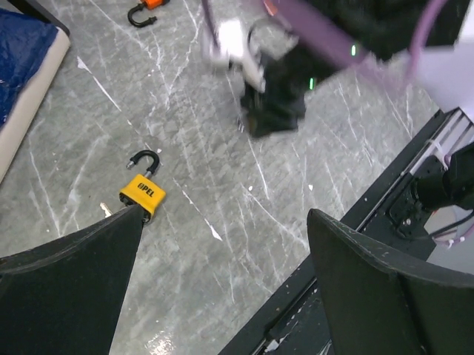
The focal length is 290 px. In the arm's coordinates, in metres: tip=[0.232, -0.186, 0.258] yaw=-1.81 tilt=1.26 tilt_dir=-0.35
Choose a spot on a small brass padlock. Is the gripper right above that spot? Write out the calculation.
Small brass padlock: pixel (142, 191)
Spot straight below the gripper: (167, 256)
Error right in the image ≈ -0.040 m
Error up in the image ≈ 0.073 m
Image right, in the arm's axes = (cos(yaw), sin(yaw)) = (cos(-1.81), sin(-1.81)) = (-0.237, -0.972)
Image up, in the arm's axes = (-sin(yaw), cos(yaw)) = (0.972, -0.237)
Move = error right · image right + error up · image up = -0.040 · (-0.237, -0.972) + 0.073 · (0.972, -0.237) = (0.080, 0.022) m
New position = tip + move = (0.232, -0.186) + (0.080, 0.022) = (0.312, -0.164) m
Distance to move = √(0.080² + 0.022²) = 0.083 m
Lined up (within 0.02 m)? 0.083 ≥ 0.02, so no
